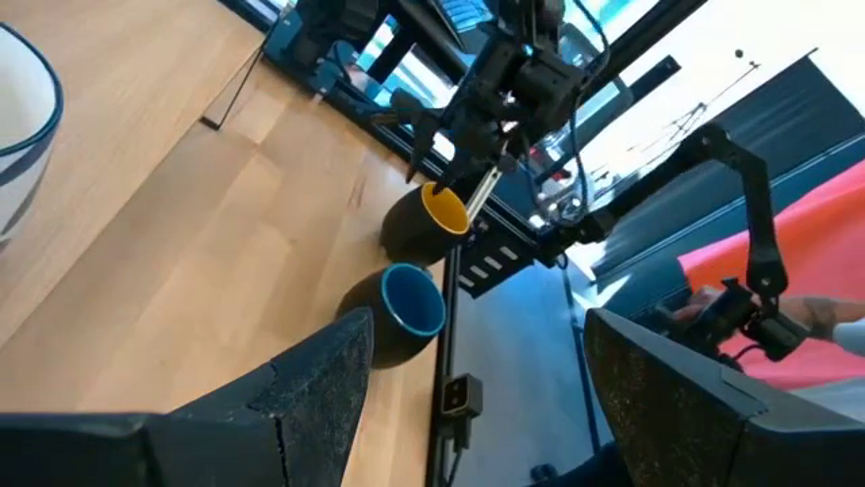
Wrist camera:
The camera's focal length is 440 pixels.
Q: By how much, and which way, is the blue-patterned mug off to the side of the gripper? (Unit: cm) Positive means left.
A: 16.4
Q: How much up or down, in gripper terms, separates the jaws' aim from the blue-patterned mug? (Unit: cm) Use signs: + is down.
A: -5.4
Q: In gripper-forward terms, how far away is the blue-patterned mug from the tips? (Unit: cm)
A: 7.7
